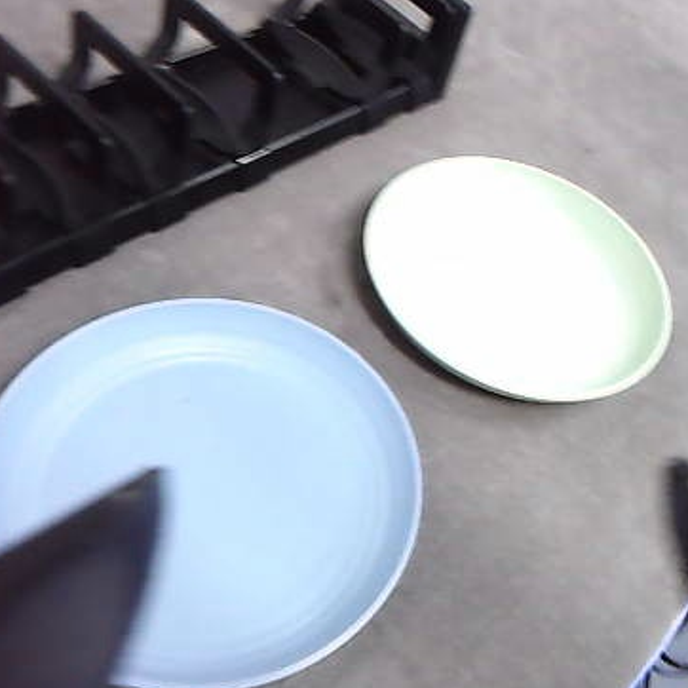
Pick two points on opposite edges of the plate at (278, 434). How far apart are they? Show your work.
Physical size ≈ 19.8 cm
Edge pixels: (54, 344), (355, 632)
Size in the image = √((355 − 54)² + (632 − 344)²) = 417 px
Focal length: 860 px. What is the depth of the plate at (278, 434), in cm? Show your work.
Depth = focal length × physical size / size in the image = 860 × 19.8 / 417 = 40.8 cm
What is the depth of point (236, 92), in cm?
58.3
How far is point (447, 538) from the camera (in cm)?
43.7
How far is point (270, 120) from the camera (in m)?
0.55
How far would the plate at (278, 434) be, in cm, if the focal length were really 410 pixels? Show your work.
Depth = focal length × physical size / size in the image = 410 × 19.8 / 417 = 19.5 cm
